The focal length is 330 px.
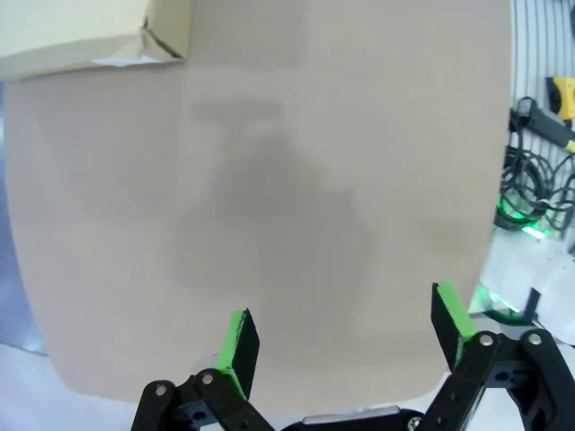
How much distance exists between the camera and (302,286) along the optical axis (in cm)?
35.3

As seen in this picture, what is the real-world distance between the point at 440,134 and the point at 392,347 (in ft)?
0.90

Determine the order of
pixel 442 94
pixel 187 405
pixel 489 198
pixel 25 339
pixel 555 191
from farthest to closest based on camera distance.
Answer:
pixel 25 339
pixel 555 191
pixel 489 198
pixel 442 94
pixel 187 405

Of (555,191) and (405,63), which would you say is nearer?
(405,63)

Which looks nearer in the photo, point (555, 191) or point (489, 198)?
point (489, 198)

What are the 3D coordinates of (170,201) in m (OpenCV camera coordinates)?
(-0.118, -0.019, 0.310)

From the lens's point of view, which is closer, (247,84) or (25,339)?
(247,84)

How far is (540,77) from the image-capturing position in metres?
0.43

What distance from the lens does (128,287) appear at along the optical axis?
0.33 m

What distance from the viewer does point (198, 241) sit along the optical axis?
32.6cm

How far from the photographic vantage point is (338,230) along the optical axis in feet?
1.10

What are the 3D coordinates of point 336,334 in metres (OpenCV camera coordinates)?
(0.058, 0.138, 0.379)

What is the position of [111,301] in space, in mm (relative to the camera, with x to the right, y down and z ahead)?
(-208, 94, 337)

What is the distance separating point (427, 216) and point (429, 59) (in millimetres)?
172

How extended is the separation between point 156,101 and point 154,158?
0.181 feet

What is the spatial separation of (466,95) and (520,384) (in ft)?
1.06

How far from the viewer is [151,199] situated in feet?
1.01

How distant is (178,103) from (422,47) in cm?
25.3

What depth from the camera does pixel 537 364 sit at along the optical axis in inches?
2.72

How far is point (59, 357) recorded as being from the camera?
0.36 metres

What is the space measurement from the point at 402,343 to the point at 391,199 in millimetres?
201

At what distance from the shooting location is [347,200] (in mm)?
328

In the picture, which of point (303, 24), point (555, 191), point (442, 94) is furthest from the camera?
point (555, 191)
